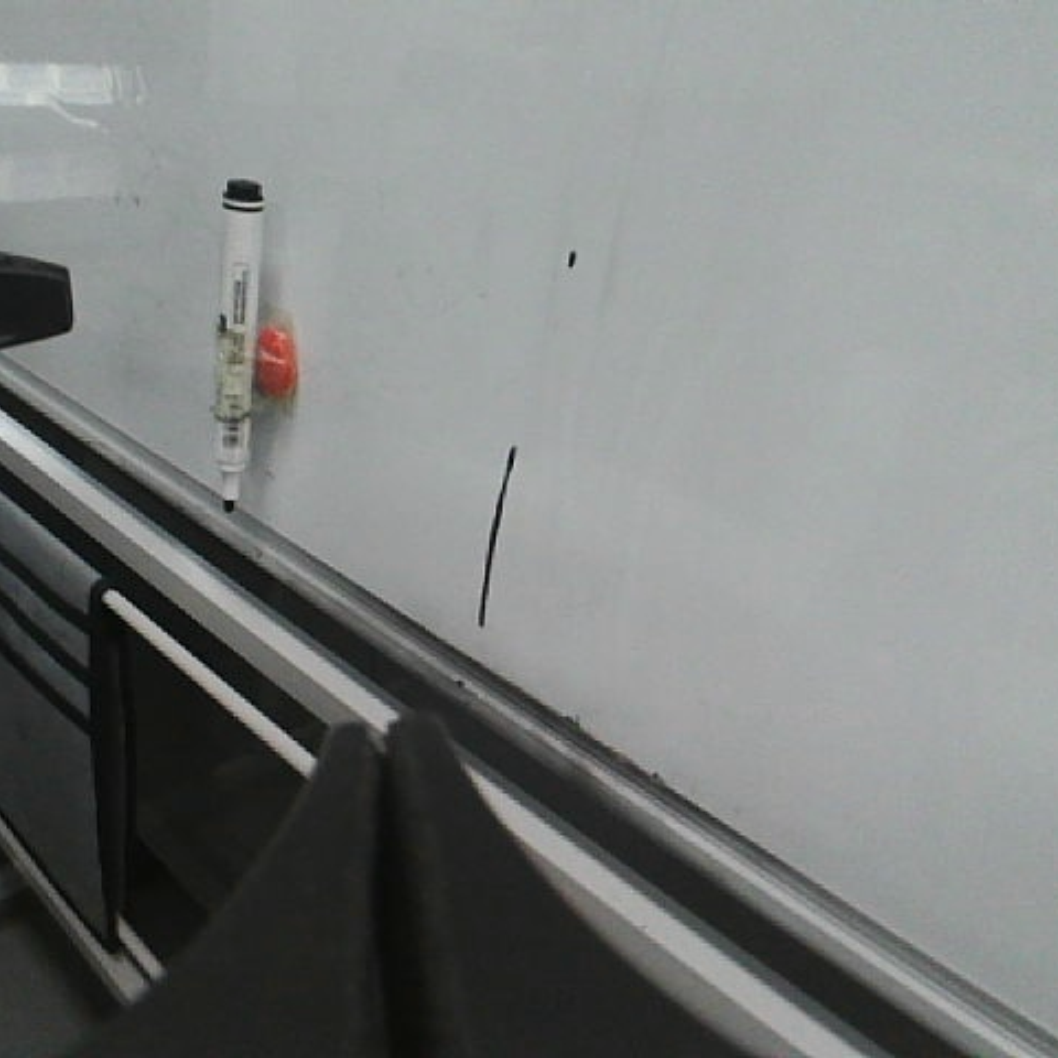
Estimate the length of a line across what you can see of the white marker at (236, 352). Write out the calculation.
Real size ~ 13.5 cm
Edges: (230, 510), (244, 180)
Size in pixels = sqrt((244 - 230)**2 + (510 - 180)**2) = 330 px
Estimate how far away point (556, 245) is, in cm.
31.8
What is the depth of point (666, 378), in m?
0.30
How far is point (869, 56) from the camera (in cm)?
24.1
